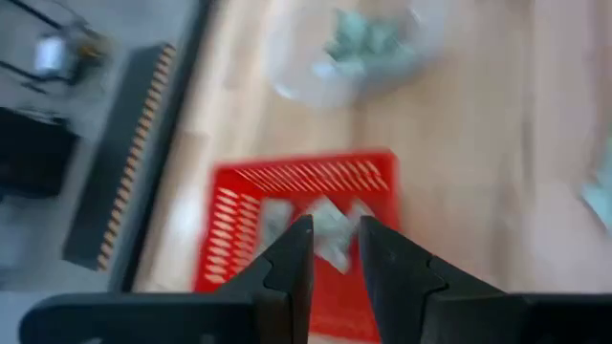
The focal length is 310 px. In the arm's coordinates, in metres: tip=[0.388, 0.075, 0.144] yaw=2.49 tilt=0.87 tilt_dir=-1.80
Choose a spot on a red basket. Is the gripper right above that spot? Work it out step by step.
Red basket: pixel (347, 177)
Where the gripper would land: (405, 272)
Gap right in the image ≈ -0.028 m
Gap up in the image ≈ 0.065 m
Image right, in the arm's axes = (cos(yaw), sin(yaw)) = (cos(2.49), sin(2.49)) = (-0.795, 0.606)
Image up, in the arm's axes = (-sin(yaw), cos(yaw)) = (-0.606, -0.795)
Move = gap right × image right + gap up × image up = -0.028 × (-0.795, 0.606) + 0.065 × (-0.606, -0.795) = (-0.017, -0.069) m
Target = tip + move = (0.388, 0.075) + (-0.017, -0.069) = (0.371, 0.006) m
Distance to move = √((-0.017)² + (-0.069)²) = 0.071 m
Lined up (within 0.02 m)? 0.071 ≥ 0.02, so no
